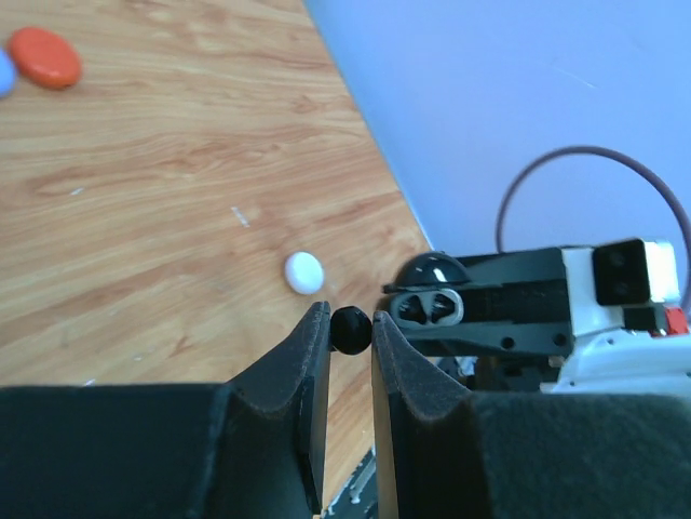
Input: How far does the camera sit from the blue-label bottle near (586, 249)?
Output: not in the image
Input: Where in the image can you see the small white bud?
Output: (305, 274)
